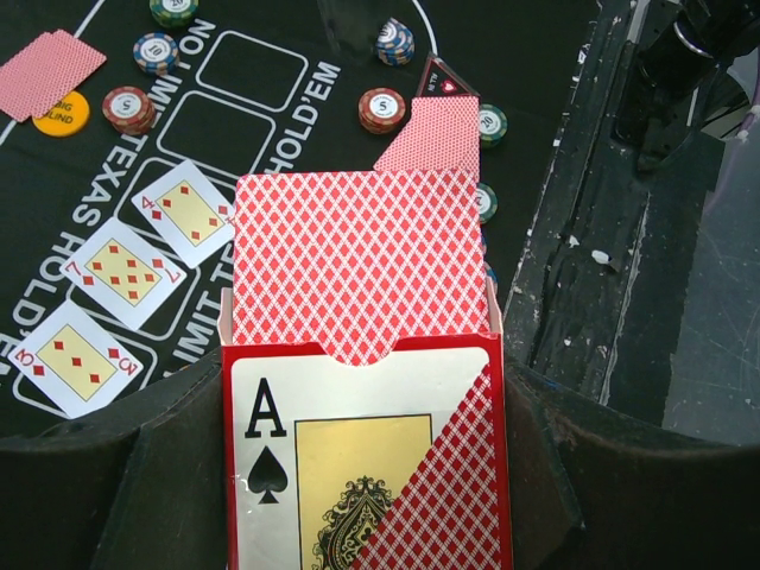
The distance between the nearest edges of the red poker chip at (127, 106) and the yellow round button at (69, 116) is 2.0 cm.
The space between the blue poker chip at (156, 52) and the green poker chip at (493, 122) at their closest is 29.2 cm.
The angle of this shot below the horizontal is 73 degrees.
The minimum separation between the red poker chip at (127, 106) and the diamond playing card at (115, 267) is 8.4 cm.
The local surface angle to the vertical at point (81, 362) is 90 degrees.
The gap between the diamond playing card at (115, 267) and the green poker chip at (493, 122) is 29.4 cm.
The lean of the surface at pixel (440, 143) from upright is 80 degrees.
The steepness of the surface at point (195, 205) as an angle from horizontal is 0 degrees.
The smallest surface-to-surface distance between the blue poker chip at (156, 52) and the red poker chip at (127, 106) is 2.5 cm.
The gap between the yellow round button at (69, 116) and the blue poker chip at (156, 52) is 5.9 cm.
